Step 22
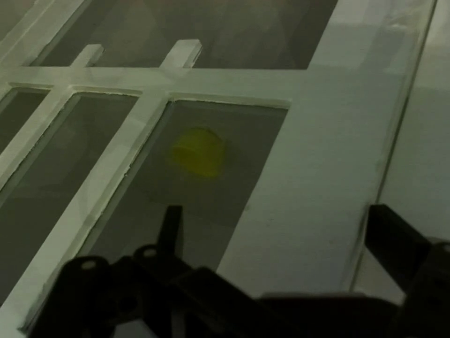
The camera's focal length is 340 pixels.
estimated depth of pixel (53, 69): 37.2 cm.
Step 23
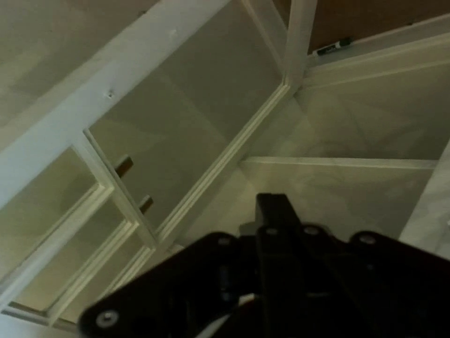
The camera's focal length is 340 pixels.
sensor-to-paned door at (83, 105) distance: 36.9 cm.
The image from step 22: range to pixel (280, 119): 22.3 cm.
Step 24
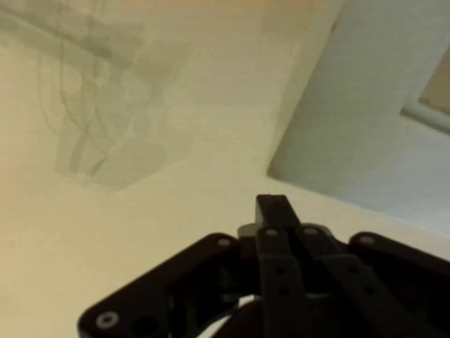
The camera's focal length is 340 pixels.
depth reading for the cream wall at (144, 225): 47.7 cm.
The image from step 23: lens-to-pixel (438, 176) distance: 46.3 cm.
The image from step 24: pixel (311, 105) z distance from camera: 39.7 cm.
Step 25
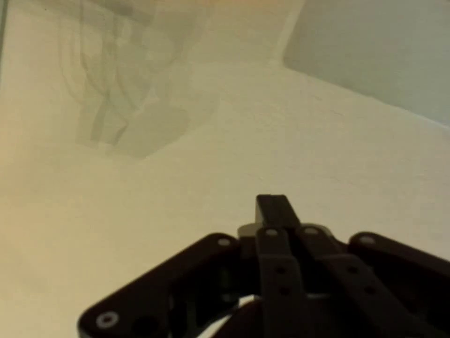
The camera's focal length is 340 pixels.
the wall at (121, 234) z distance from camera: 48.8 cm.
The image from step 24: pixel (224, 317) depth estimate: 11.8 cm.
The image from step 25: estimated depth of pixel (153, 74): 41.6 cm.
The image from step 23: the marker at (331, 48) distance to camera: 92.0 cm.
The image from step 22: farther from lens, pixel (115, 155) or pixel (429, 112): Pixel (115, 155).
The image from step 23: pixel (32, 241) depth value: 64.5 cm.
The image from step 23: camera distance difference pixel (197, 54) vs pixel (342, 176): 20.9 cm.
